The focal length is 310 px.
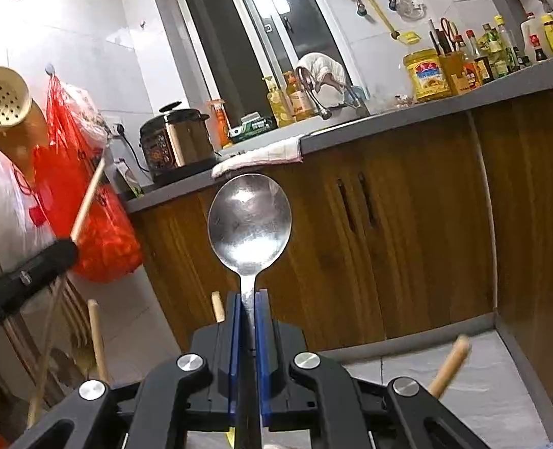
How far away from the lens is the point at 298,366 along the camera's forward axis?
0.253 ft

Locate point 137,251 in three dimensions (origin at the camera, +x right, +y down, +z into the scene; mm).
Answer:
(-415, 82, 873)

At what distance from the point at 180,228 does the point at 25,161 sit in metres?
0.562

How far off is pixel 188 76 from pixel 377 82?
36.13 inches

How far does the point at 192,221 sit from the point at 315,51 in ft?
3.649

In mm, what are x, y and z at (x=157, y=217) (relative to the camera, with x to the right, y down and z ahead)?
(-414, -24, 1038)

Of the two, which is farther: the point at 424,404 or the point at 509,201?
the point at 509,201

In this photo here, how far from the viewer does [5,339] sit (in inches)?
19.64

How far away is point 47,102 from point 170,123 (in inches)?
18.52

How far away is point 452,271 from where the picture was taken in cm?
86.3

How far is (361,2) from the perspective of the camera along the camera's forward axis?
3.798 ft

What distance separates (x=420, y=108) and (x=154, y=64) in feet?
4.101

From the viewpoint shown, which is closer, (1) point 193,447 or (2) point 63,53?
(1) point 193,447

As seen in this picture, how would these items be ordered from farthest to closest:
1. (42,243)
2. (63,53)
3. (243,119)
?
(243,119) → (63,53) → (42,243)

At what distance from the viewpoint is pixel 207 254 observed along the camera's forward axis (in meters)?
1.031

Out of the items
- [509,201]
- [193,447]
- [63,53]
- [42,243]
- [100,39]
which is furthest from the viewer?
[100,39]

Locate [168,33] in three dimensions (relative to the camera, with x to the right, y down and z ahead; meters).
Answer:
(-0.527, -0.985, 1.320)

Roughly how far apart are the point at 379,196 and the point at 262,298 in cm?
81.3

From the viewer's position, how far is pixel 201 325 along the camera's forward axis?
1.122 metres

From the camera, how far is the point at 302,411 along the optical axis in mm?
65

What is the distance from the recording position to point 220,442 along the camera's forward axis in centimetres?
81.2

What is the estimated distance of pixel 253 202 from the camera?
0.144 meters
